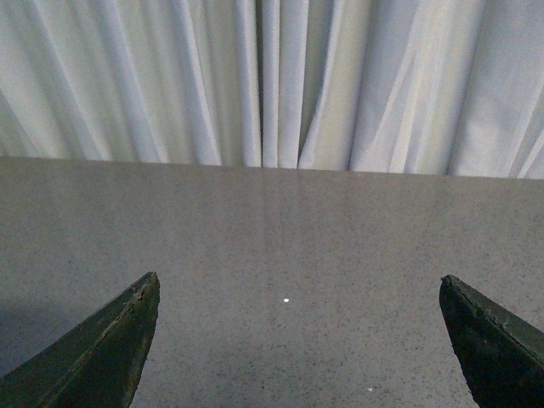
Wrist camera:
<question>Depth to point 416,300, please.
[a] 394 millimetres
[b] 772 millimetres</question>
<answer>[a]</answer>
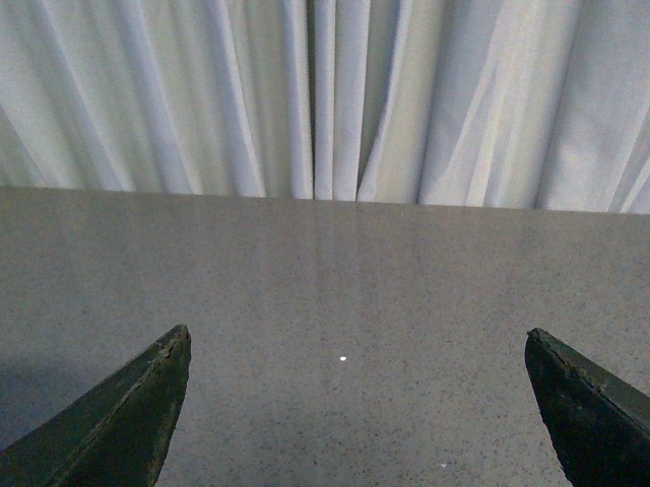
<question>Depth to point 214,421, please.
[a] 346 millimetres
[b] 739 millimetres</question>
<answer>[a]</answer>
